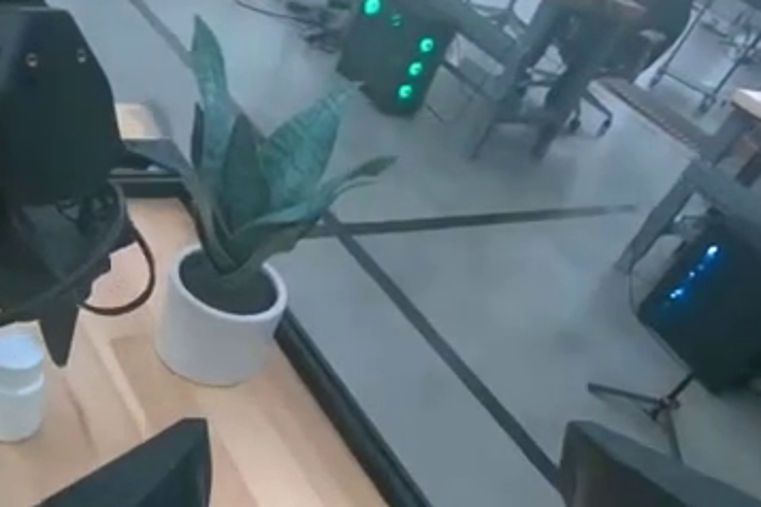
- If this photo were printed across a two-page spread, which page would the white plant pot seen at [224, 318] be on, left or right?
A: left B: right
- A
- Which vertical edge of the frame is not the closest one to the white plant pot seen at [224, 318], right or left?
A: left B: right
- B
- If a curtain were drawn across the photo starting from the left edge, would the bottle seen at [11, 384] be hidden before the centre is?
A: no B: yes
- B
